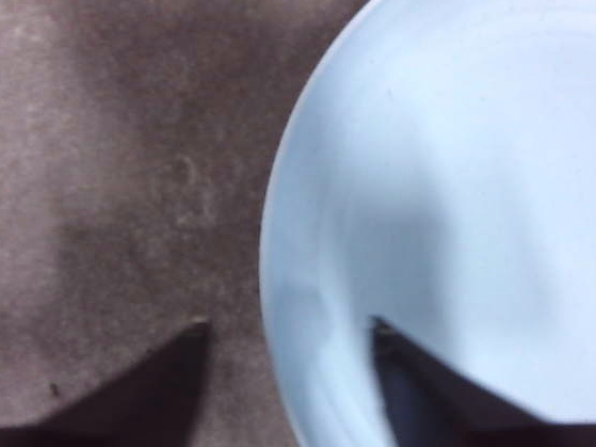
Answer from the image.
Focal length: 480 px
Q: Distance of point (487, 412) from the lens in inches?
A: 3.2 inches.
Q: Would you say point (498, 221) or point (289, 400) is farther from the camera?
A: Point (498, 221).
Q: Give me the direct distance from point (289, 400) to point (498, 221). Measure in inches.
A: 3.5 inches.
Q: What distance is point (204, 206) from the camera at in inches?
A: 6.3 inches.
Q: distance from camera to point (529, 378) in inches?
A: 6.2 inches.
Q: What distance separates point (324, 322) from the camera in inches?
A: 5.9 inches.
